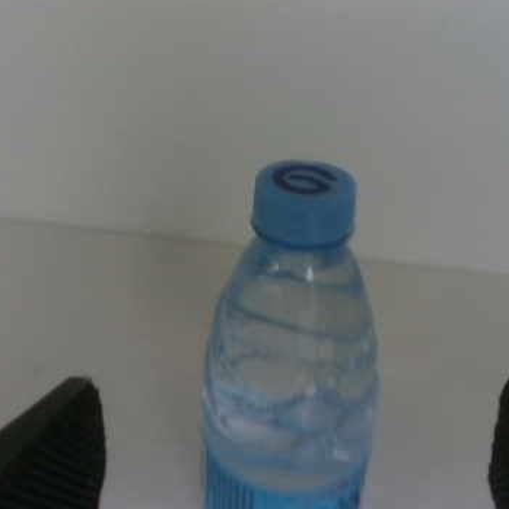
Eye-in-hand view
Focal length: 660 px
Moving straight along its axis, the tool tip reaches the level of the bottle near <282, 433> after 3.8in.
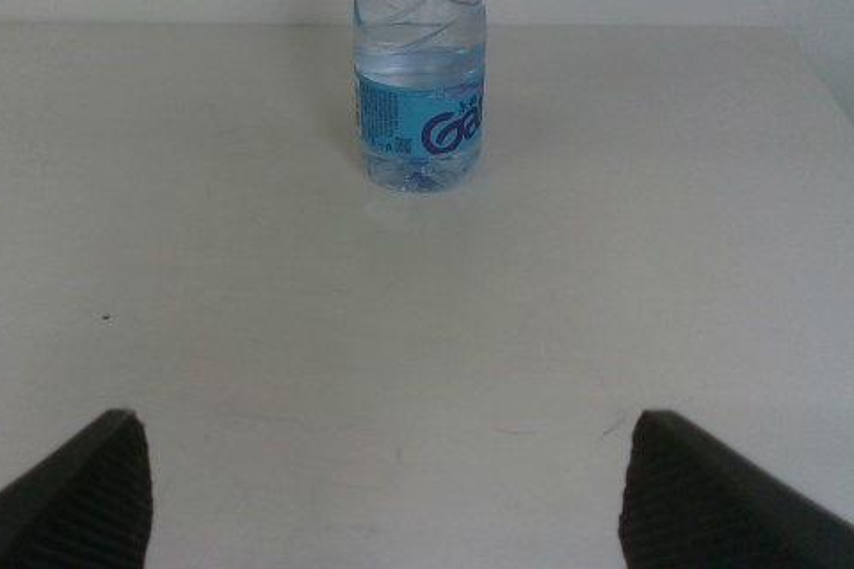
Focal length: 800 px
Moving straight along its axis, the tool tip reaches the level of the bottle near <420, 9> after 11.5in.
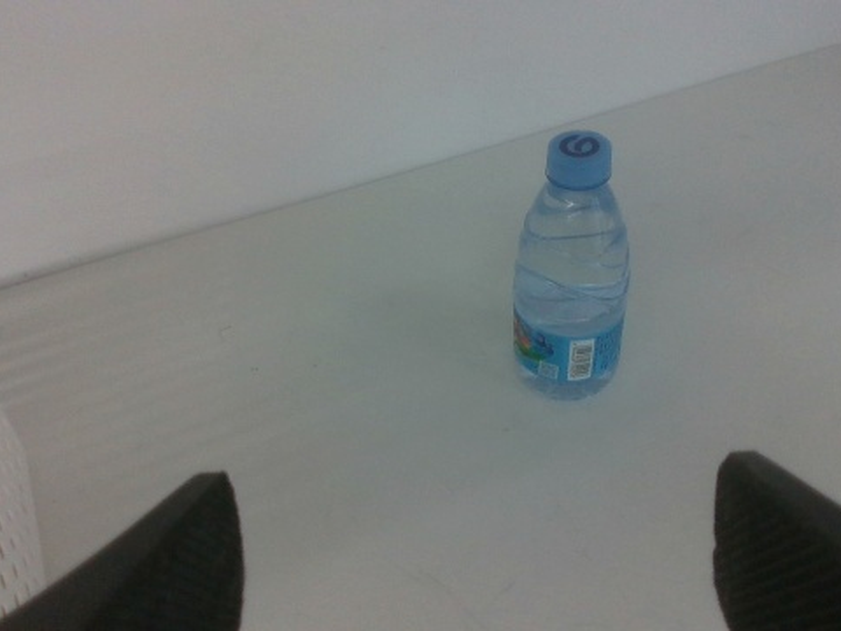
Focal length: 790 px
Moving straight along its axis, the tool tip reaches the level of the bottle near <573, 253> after 11.0in.
